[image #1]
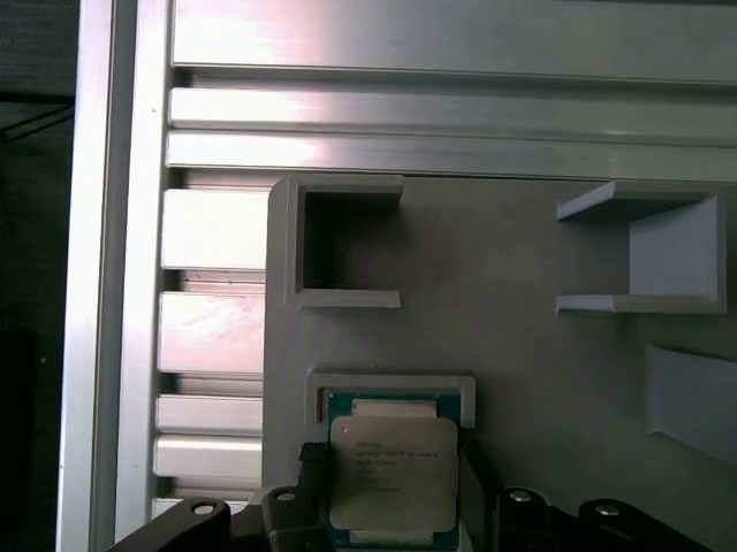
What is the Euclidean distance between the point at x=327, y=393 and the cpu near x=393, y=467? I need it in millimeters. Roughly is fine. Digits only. 32
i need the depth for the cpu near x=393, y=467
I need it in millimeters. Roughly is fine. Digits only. 148
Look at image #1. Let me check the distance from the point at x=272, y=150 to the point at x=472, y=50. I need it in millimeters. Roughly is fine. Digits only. 88
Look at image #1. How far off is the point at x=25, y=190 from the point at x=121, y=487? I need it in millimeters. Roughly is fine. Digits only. 1141
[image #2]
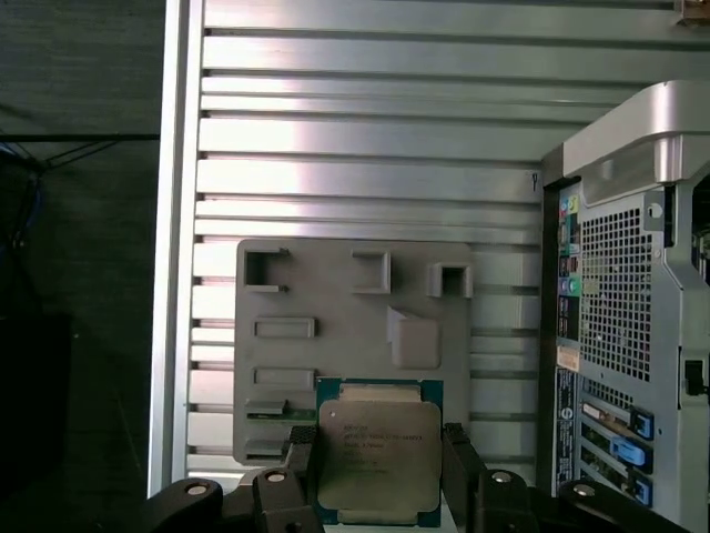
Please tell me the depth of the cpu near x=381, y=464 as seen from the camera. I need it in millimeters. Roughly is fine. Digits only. 151
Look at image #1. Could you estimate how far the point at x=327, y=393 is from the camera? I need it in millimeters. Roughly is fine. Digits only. 158
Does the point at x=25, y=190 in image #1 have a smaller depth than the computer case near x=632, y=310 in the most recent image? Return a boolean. false
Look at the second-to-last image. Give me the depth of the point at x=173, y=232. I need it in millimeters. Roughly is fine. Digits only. 177
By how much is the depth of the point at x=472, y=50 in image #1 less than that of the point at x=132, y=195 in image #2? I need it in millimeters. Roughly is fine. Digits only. 1101
